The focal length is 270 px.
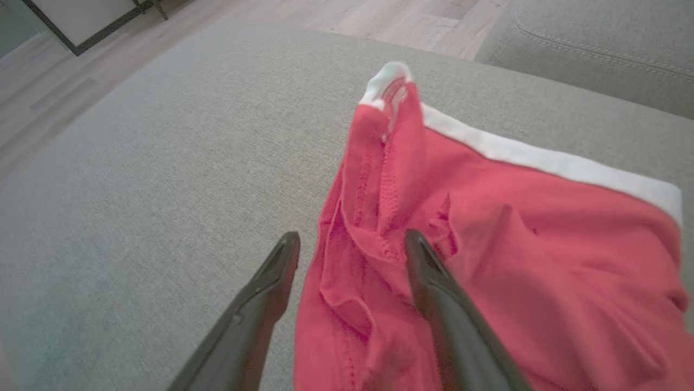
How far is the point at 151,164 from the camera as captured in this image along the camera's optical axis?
25.0cm

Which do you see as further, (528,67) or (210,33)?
(210,33)

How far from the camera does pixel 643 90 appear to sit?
0.893 feet

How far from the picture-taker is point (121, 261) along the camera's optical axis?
20.5 cm

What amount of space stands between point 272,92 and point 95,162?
20.9 centimetres

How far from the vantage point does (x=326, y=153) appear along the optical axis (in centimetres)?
20.7

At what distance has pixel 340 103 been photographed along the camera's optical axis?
0.236 meters

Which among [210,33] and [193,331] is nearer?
[193,331]

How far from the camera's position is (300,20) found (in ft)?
3.743

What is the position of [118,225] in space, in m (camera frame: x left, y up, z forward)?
(0.197, -0.007, 0.224)

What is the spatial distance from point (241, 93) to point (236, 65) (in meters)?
0.066

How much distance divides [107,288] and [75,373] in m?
0.061

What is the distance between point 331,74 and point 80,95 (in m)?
1.694

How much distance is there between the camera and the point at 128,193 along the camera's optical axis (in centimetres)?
24.0

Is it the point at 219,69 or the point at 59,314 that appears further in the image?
the point at 219,69

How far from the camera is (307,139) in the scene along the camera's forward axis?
0.723ft

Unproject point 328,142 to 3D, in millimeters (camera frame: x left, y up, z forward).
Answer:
(15, 60, 213)

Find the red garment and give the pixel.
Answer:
(514, 244)
